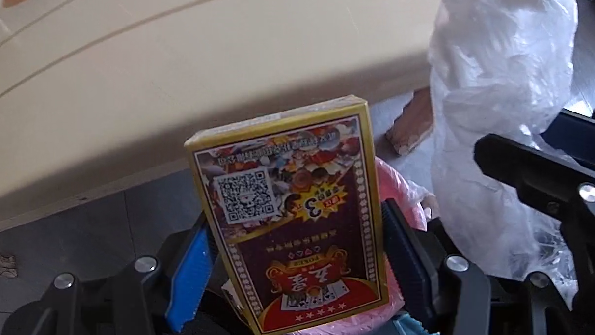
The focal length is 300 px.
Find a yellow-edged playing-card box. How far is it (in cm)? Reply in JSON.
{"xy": [288, 222], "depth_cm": 9.6}
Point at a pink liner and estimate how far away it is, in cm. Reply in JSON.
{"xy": [406, 193], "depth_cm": 37.5}
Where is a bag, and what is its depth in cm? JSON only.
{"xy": [500, 60], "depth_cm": 9.5}
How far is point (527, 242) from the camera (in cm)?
9.5
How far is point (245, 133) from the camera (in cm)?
8.8
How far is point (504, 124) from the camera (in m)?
0.091
